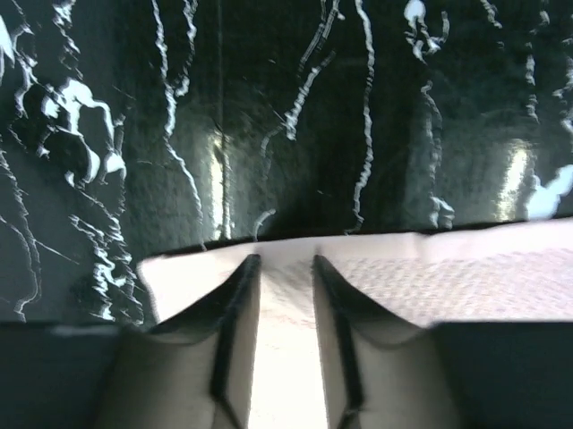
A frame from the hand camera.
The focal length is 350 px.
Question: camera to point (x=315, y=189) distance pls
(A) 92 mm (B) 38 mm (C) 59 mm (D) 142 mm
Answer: D

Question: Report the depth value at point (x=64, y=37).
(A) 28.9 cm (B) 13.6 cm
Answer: B

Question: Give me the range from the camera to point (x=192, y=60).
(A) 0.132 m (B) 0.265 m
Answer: A

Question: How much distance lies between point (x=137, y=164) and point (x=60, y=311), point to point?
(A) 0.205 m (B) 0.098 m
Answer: B

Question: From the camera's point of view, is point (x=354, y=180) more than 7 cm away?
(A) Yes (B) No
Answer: A

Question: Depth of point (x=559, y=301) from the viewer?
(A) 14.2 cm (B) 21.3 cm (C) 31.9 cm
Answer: A

